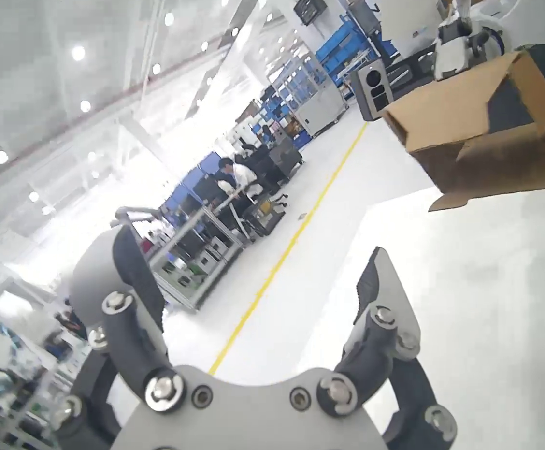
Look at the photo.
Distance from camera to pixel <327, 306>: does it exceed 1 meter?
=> no
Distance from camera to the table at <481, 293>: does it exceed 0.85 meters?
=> no
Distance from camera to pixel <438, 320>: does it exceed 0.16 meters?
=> yes
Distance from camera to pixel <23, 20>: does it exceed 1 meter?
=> yes
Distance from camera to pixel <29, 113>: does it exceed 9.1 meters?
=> no
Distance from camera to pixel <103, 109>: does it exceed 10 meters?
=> no
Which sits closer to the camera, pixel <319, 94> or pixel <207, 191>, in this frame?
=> pixel <207, 191>
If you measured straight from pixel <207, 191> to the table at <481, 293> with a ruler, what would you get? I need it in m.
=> 3.13 meters
